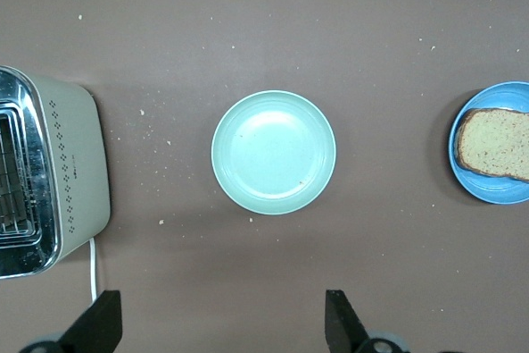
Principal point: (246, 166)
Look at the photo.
Q: What move, in inches along the camera axes (x right, y down, z forward), would bring the gripper's fingertips exactly to the toaster?
A: [-9.0, -4.2, 8.7]
